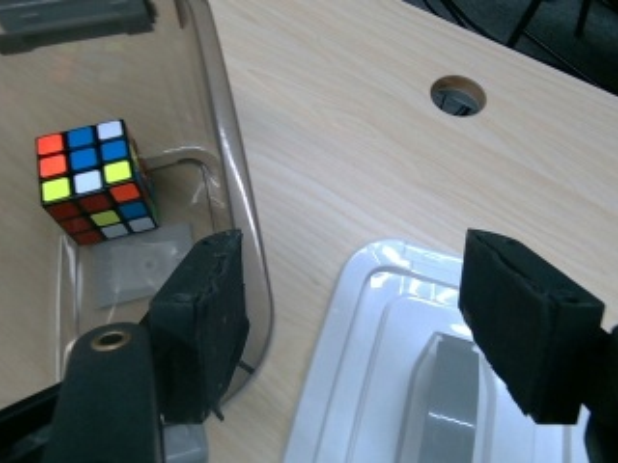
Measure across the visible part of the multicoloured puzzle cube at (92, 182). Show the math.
Real size ~ 7.5 cm
Edge pixels: (81, 127), (105, 238)
Apparent size = sqrt((105 - 81)**2 + (238 - 127)**2) = 114 px
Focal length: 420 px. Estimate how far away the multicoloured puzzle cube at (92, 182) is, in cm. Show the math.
Distance = focal length * real size / apparent size = 420 * 7.5 / 114 = 27.6 cm
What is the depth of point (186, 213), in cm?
31.3
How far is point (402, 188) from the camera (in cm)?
32.8
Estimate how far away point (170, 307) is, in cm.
6.7
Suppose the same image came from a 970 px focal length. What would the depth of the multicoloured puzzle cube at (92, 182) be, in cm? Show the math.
Distance = focal length * real size / apparent size = 970 * 7.5 / 114 = 63.8 cm
